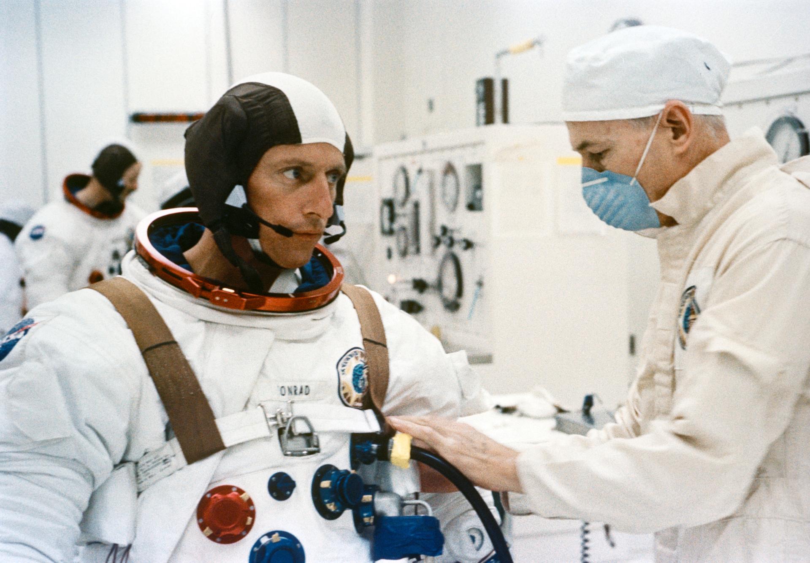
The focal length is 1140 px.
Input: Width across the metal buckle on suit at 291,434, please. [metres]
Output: 0.05
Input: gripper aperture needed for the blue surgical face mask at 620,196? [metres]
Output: 0.10
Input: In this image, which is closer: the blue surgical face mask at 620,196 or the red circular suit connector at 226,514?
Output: red circular suit connector
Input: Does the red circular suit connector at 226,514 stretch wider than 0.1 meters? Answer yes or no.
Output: No
